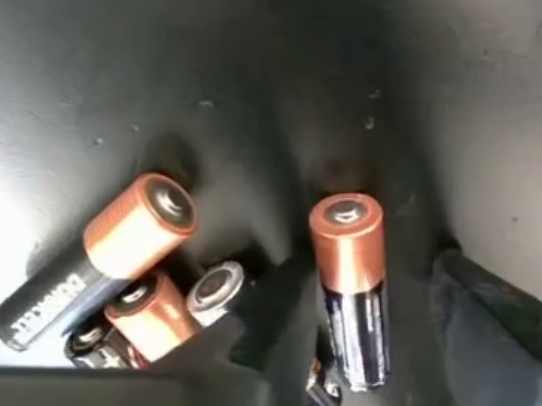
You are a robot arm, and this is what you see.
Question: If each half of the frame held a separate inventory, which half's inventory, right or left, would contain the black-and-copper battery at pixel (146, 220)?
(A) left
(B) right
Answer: (A) left

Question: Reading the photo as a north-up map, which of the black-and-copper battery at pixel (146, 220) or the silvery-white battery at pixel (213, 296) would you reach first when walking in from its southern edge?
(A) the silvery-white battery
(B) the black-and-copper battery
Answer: (A) the silvery-white battery

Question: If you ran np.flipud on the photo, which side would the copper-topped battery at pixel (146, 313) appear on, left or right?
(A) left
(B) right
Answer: (A) left

